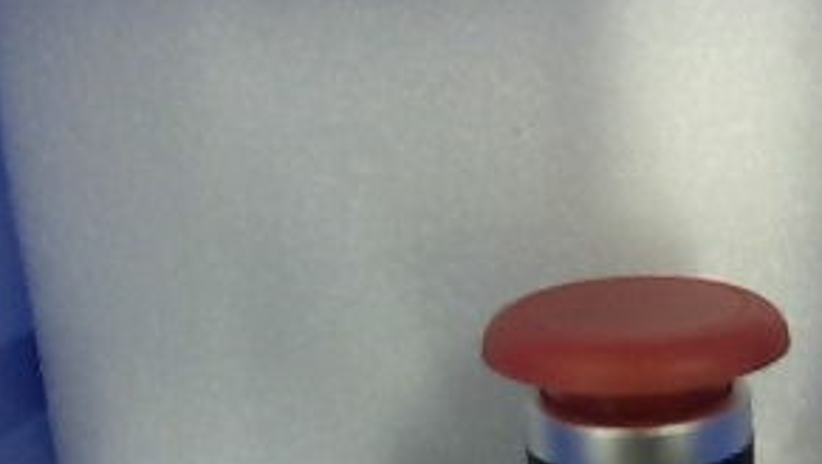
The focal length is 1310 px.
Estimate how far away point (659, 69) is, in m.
0.19
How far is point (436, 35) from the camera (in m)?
0.19
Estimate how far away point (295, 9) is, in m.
0.19
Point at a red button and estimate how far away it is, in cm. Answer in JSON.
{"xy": [648, 346], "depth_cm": 16.7}
